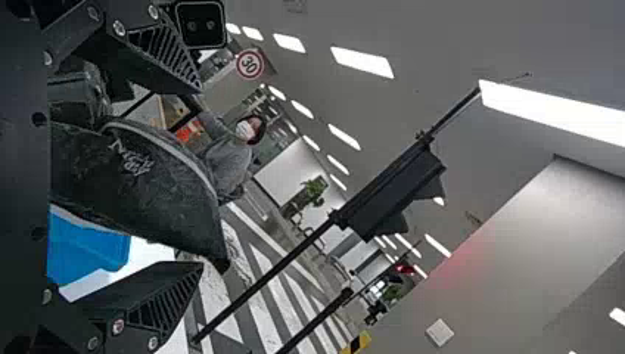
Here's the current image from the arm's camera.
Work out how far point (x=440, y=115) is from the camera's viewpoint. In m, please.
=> Roughly 3.44 metres
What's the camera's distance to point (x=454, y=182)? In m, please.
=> Roughly 4.17 metres
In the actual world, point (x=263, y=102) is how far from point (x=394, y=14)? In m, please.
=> Roughly 4.80 metres
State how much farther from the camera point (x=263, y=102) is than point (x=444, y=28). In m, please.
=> Roughly 4.81 metres
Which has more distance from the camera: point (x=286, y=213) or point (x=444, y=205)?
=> Point (x=286, y=213)
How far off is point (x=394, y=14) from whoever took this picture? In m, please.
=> Roughly 2.95 metres
